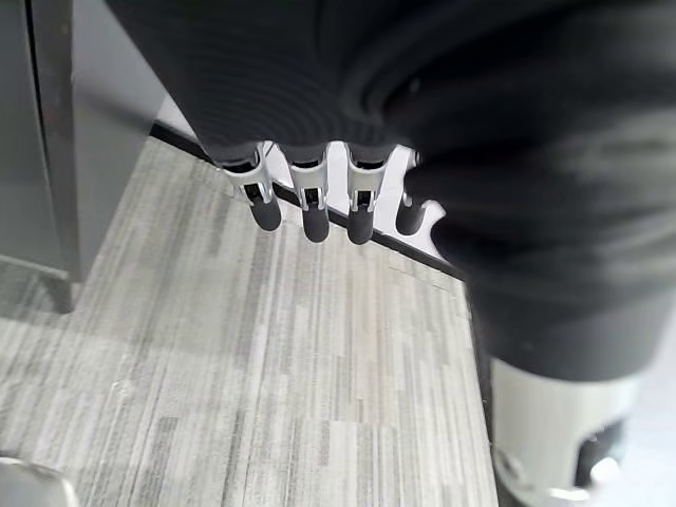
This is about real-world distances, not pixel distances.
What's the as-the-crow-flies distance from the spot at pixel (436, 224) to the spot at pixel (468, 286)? 1.8 centimetres
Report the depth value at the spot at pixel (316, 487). 66.4 centimetres
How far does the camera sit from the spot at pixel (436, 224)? 8.7 centimetres
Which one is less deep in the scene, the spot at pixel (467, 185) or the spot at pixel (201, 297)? the spot at pixel (467, 185)
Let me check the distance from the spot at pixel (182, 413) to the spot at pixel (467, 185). 62.3 centimetres
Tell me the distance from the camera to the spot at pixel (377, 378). 82.4 centimetres
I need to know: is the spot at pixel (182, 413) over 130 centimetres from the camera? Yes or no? no
